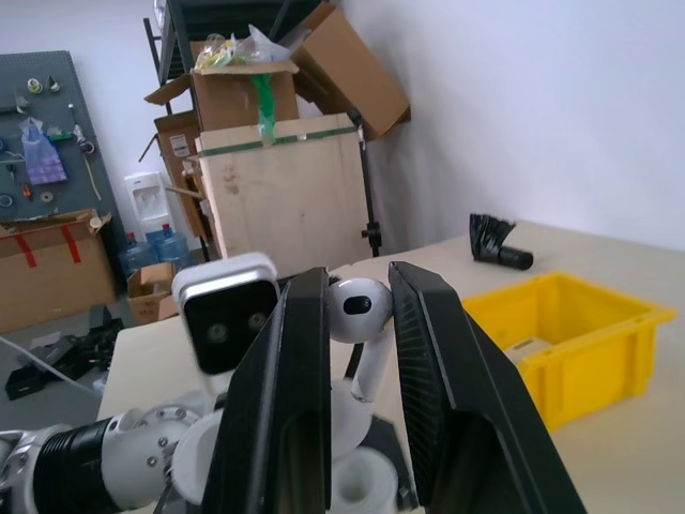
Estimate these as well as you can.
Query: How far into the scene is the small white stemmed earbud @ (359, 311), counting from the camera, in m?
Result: Roughly 0.098 meters.
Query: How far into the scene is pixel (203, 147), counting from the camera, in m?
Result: Roughly 0.972 meters.
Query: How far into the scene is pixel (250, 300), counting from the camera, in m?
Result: Roughly 0.188 meters.
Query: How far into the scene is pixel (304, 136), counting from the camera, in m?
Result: Roughly 1.050 meters.
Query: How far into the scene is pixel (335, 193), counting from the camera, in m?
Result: Roughly 1.119 meters.
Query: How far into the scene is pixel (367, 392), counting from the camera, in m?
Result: Roughly 0.130 meters.
